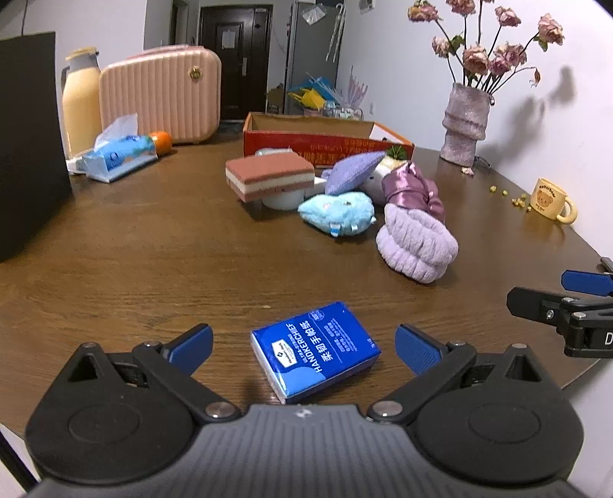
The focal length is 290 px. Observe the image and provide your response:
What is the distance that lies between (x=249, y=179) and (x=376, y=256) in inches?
6.65

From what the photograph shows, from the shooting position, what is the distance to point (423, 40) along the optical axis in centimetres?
110.4

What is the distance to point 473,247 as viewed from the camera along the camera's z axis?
357mm

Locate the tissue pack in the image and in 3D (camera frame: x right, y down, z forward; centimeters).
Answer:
[315, 351], at (0.7, 6.1, 17.8)

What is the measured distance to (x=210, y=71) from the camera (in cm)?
52.2

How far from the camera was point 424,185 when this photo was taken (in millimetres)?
328

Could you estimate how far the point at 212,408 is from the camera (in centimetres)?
6.0

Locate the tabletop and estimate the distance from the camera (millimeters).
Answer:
(153, 261), 275 millimeters

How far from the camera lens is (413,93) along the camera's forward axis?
130.8 centimetres

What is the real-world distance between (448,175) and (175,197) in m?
0.60

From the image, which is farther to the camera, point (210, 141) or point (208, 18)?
point (208, 18)

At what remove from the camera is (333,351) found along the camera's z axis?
0.18 meters

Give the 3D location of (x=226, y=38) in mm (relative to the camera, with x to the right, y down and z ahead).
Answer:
(-1285, -3560, 3569)

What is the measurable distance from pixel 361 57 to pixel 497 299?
8.138 feet

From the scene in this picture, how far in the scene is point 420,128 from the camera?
1.30m

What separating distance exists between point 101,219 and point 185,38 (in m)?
4.25

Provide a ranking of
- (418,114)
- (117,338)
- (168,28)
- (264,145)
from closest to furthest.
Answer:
(117,338) < (264,145) < (418,114) < (168,28)

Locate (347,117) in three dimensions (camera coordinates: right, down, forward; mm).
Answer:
(320, -1049, 1981)

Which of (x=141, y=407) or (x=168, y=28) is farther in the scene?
(x=168, y=28)
